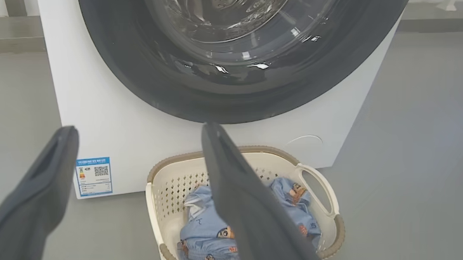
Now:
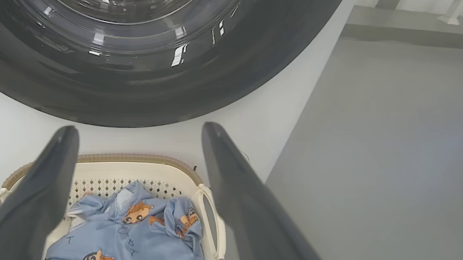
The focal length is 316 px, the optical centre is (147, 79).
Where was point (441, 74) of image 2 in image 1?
[450, 56]
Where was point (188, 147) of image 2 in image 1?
[274, 138]
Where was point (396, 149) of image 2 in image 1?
[429, 124]
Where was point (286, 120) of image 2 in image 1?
[352, 105]
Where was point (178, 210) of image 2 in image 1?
[286, 186]
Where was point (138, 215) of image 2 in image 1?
hidden
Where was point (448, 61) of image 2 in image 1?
[453, 44]
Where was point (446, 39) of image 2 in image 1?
[447, 24]
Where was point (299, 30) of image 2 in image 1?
[371, 32]
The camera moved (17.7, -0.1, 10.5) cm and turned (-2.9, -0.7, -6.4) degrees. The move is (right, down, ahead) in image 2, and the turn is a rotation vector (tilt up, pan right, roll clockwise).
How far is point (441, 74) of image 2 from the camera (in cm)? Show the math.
In image 1: (450, 56)
Lens distortion: too large to triangulate
Depth by eye: about 106.6 cm
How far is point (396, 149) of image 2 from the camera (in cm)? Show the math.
In image 1: (429, 124)
Lens distortion: too large to triangulate
Depth by eye: about 73.3 cm
